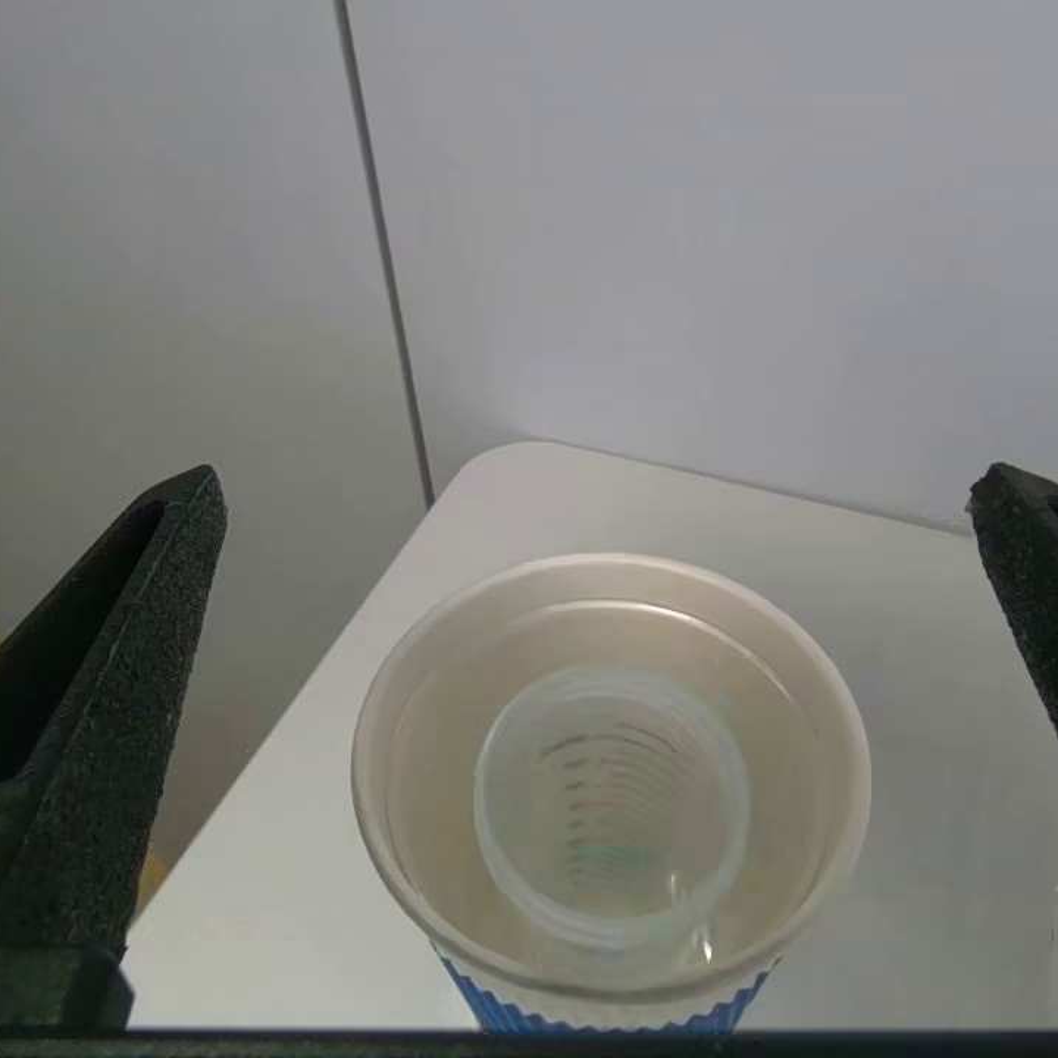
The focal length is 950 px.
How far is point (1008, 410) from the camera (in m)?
0.27
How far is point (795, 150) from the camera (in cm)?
24.3
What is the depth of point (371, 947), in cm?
22.9
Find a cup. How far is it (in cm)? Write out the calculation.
Location: (612, 786)
Edge pixels: (354, 792), (869, 792)
Size in the image = 869 - 354 = 515 px
Real size ≈ 8.0 cm
Depth = focal length · real size / size in the image = 950 · 8.0 / 515 = 14.8 cm
